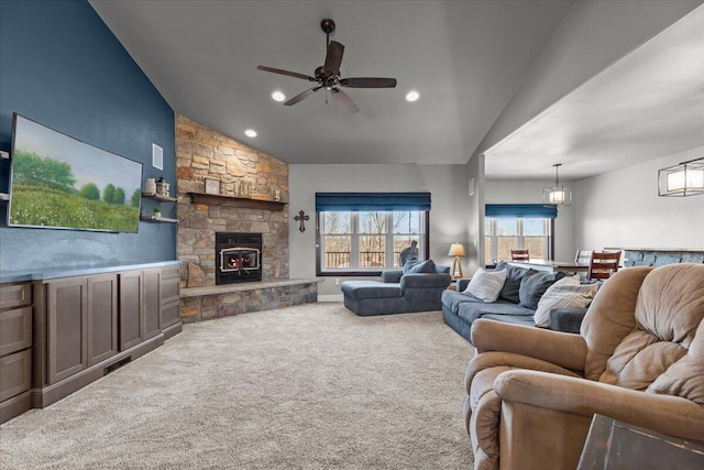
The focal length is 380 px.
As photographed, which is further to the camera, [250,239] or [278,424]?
[250,239]

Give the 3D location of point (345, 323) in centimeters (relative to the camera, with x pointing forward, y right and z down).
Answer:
(507, -8, 118)

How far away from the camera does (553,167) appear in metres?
7.11

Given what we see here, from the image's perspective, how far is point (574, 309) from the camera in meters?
2.68

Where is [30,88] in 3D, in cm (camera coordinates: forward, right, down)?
(294, -249, -113)

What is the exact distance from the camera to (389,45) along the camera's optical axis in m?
4.15

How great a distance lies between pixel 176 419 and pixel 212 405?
252 millimetres

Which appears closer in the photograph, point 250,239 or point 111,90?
point 111,90

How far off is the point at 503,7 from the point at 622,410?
3693 millimetres

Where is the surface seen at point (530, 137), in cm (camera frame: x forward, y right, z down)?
(521, 245, -134)

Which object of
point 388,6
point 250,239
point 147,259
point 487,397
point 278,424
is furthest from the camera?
point 250,239

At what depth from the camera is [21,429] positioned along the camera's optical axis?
7.38 ft

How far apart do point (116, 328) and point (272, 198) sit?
3.67 meters

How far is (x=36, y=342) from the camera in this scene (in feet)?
8.49

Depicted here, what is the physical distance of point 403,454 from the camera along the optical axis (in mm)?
1919

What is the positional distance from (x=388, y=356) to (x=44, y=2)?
4.19 m

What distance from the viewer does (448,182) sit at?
7.15 m

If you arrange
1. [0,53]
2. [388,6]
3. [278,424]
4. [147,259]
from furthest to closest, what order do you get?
[147,259], [388,6], [0,53], [278,424]

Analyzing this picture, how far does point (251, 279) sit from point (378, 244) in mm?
2457

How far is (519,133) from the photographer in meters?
5.07

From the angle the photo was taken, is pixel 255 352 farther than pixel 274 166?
No

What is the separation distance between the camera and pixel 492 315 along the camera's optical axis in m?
3.52

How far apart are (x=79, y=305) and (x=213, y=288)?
252cm
